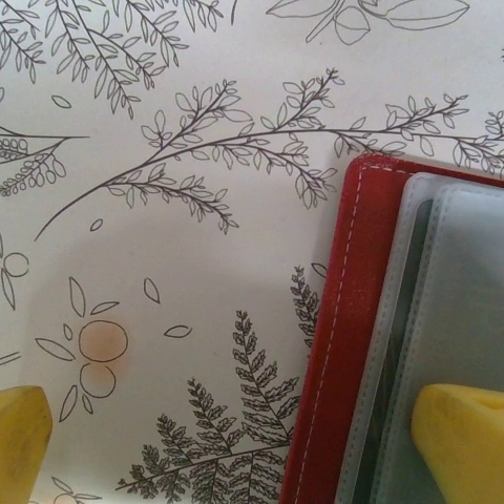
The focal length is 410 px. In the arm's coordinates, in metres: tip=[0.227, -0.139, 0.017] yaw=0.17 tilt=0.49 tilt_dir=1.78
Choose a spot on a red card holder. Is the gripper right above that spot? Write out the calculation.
Red card holder: at (329, 348)
Going straight down, the gripper lands at: (251, 391)
Error right in the picture ≈ 0.019 m
Error up in the picture ≈ 0.012 m
Picture right, in the arm's axes = (cos(yaw), sin(yaw)) = (cos(0.17), sin(0.17)) = (0.986, 0.169)
Picture up, in the arm's axes = (-sin(yaw), cos(yaw)) = (-0.169, 0.986)
Move = error right × picture right + error up × picture up = 0.019 × (0.986, 0.169) + 0.012 × (-0.169, 0.986) = (0.017, 0.015) m
New position = tip + move = (0.227, -0.139) + (0.017, 0.015) = (0.244, -0.124) m
Length of the move = √(0.017² + 0.015²) = 0.023 m
Lined up (within 0.02 m)? 0.023 ≥ 0.02, so no
